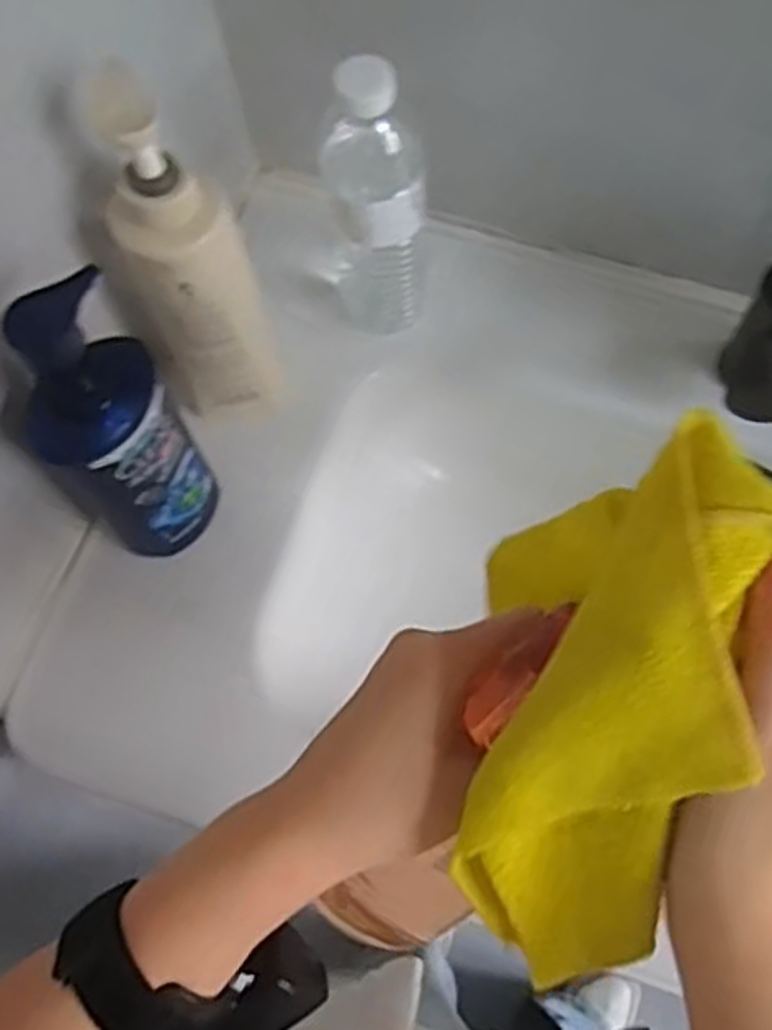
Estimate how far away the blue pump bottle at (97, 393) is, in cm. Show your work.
Endpoints: (31, 291), (170, 556)
Actual span ≈ 17.4 cm
Span in pixels = √((170 - 31)² + (556 - 291)²) = 299 px
Focal length ≈ 940 px
Distance from the camera = focal length · actual span / span in pixels = 940 · 17.4 / 299 = 54.7 cm
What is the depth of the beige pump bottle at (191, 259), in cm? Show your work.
Endpoints: (115, 59), (232, 411)
Actual span ≈ 22.4 cm
Span in pixels = √((232 - 115)² + (411 - 59)²) = 371 px
Distance from the camera = focal length · actual span / span in pixels = 940 · 22.4 / 371 = 56.8 cm
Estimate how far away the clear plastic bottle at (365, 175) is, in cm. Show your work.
Endpoints: (370, 53), (370, 330)
Actual span ≈ 17.5 cm
Span in pixels = 330 - 53 = 277 px
Distance from the camera = focal length · actual span / span in pixels = 940 · 17.5 / 277 = 59.4 cm
